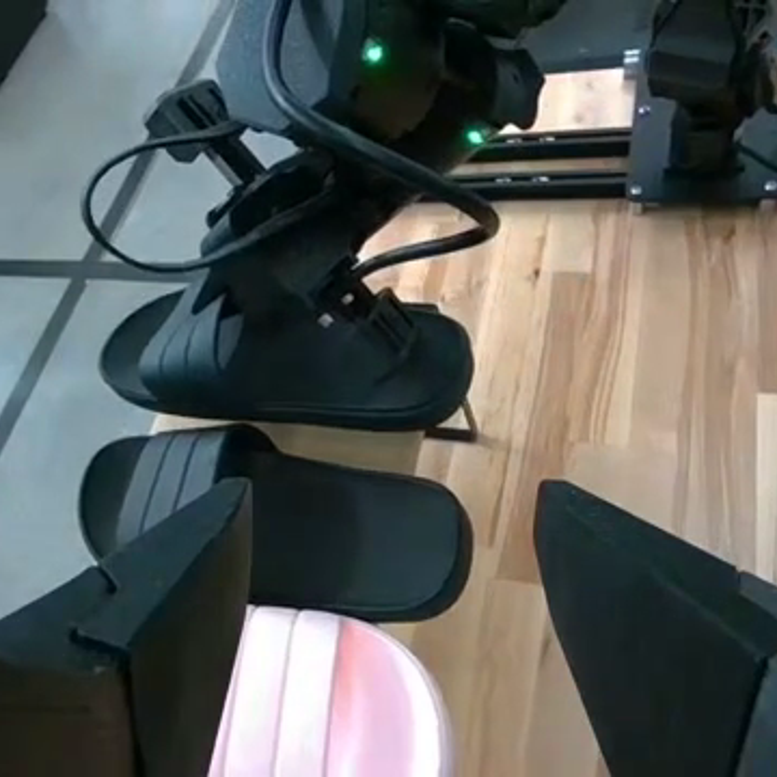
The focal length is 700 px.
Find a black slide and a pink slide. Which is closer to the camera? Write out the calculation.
Black slide: at (361, 532), depth ≈ 38.5 cm
Pink slide: at (335, 713), depth ≈ 32.1 cm
Depths: 32.1 < 38.5
Closer: pink slide
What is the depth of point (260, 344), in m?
0.455
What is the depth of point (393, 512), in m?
0.385
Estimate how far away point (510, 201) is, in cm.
71.0
